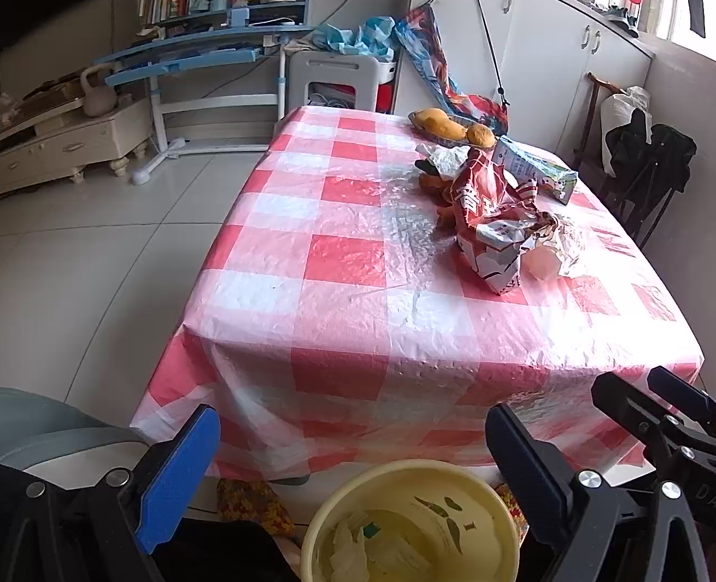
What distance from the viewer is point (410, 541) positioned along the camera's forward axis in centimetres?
39.1

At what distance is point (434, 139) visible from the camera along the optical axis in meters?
0.46

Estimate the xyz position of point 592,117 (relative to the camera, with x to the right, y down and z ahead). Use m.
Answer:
(1.060, -0.810, 1.101)

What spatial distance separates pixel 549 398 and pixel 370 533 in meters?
0.36

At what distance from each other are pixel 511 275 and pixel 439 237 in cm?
8.3

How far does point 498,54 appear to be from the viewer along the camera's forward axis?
1004 millimetres

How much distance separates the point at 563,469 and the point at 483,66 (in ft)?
4.68

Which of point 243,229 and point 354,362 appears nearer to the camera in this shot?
point 354,362

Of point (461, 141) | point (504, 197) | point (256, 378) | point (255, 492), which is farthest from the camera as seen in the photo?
point (461, 141)

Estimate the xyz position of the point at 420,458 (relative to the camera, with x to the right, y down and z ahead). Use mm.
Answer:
(71, 185, 338)

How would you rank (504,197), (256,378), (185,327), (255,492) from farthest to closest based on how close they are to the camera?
(255,492), (504,197), (256,378), (185,327)

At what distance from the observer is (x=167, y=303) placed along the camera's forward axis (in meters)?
0.74

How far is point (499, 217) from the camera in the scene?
24.8 cm

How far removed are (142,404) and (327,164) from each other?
30.2 cm

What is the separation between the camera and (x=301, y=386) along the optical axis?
0.692 feet

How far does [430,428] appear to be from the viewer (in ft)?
0.85

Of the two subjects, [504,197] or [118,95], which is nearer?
[504,197]

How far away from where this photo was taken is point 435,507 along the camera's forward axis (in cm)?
35.6

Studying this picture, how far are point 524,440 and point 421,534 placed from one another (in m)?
0.43

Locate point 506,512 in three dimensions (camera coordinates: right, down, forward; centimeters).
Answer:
(15.3, 22.1, 26.2)

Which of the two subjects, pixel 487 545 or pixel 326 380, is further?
pixel 487 545

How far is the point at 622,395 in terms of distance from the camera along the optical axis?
0.11 m

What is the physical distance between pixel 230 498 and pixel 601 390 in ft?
1.61
